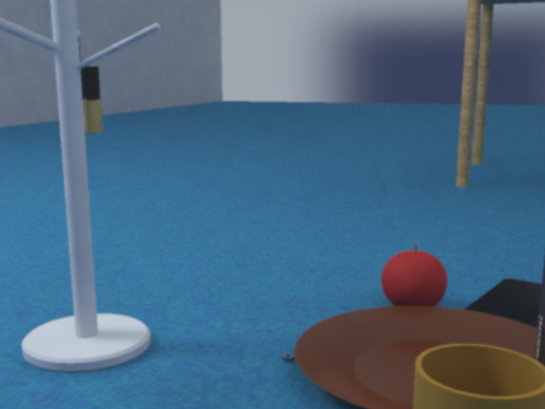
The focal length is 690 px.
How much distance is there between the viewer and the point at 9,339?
716 millimetres

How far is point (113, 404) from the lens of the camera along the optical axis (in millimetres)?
576

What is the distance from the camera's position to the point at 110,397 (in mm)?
587

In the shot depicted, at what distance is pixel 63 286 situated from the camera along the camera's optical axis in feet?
2.923

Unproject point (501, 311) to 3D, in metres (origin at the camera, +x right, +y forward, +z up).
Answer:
(0.256, 0.776, -0.120)

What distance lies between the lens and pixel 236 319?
0.775 metres

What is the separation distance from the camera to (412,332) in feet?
2.348

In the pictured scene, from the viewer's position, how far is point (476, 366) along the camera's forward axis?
0.416m

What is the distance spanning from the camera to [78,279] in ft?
2.199
